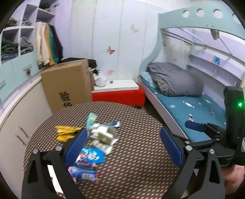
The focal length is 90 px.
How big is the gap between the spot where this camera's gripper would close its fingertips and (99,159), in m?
0.17

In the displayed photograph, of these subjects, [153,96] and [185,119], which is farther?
[153,96]

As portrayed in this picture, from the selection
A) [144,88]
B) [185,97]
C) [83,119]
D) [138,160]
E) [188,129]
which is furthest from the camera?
[144,88]

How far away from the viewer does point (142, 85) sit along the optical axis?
1.49m

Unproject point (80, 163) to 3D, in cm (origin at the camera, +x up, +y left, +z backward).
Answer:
(-15.9, 10.9, -19.0)

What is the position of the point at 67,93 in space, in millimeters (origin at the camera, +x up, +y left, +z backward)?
(81, 512, -760)

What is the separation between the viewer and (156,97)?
1111mm

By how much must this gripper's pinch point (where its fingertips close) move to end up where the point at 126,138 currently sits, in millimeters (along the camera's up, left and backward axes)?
(-83, -13, -166)

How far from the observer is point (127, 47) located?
1275mm

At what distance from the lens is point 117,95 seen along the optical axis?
1.30 metres

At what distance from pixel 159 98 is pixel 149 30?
43.79 inches

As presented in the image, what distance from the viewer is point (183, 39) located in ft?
4.03

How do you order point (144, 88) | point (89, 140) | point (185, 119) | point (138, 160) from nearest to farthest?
point (138, 160), point (89, 140), point (185, 119), point (144, 88)

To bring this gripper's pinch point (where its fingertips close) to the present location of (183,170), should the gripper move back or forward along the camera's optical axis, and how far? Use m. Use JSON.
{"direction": "back", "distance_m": 0.090}

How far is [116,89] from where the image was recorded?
130.2cm

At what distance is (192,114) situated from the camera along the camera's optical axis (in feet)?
2.68

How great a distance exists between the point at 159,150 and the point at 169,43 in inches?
68.96

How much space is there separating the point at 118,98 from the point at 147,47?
0.96 m

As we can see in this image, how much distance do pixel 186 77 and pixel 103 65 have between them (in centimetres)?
124.4

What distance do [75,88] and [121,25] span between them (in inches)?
44.42

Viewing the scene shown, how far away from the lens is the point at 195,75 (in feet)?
3.62

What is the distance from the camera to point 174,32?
1.13 meters

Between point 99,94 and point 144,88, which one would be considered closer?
point 99,94

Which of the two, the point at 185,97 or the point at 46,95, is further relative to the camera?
the point at 185,97

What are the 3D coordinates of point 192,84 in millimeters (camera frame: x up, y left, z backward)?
(250, -984, -1046)

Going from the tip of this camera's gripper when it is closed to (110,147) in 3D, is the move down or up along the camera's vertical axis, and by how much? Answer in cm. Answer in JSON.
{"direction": "down", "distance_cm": 9.8}

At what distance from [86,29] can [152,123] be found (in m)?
1.45
